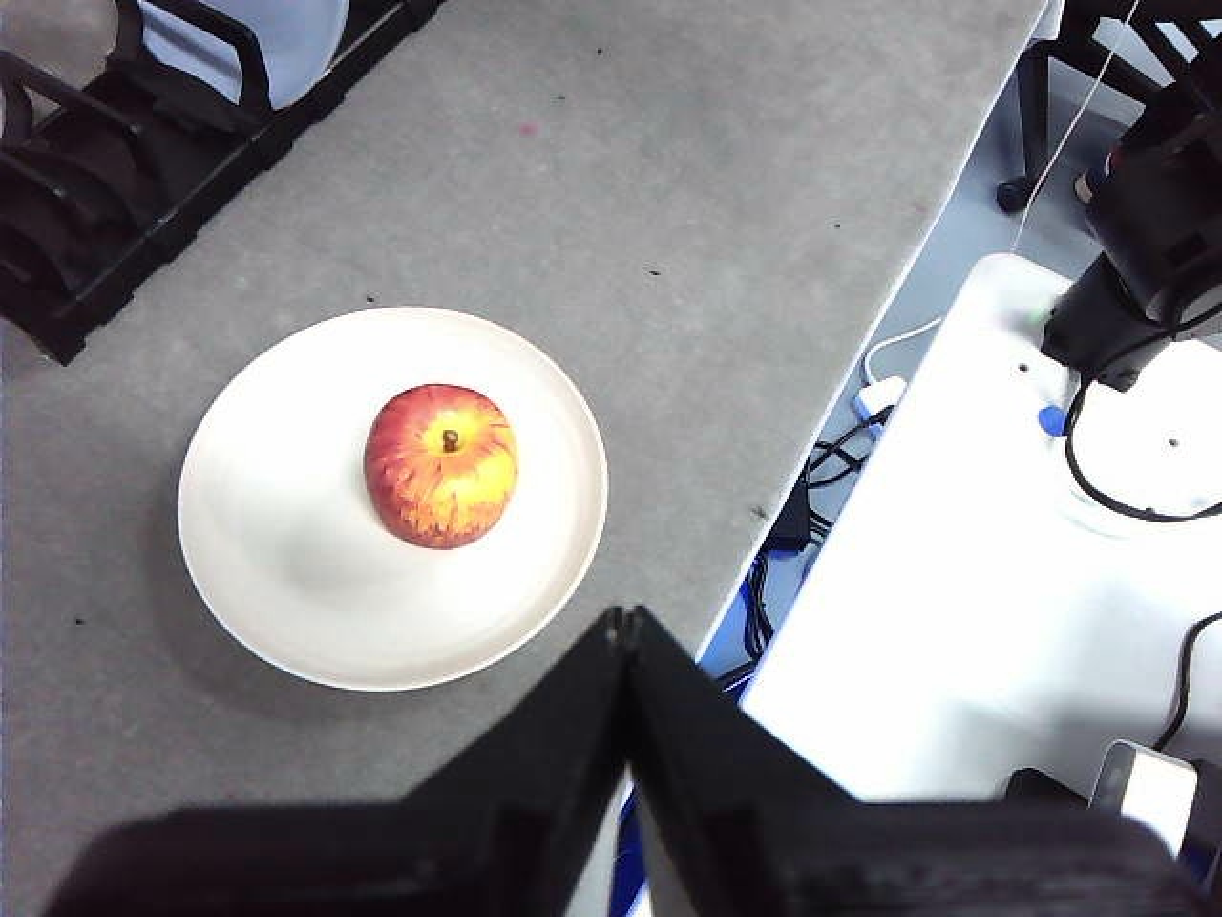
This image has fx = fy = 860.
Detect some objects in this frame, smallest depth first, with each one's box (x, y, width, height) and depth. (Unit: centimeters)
1. white power adapter: [1090, 741, 107, 115]; 35.8 cm
2. red yellow apple: [365, 384, 152, 164]; 40.3 cm
3. white plate: [178, 308, 429, 384]; 42.5 cm
4. black dish rack: [0, 0, 441, 365]; 47.2 cm
5. white plate: [141, 0, 208, 109]; 49.2 cm

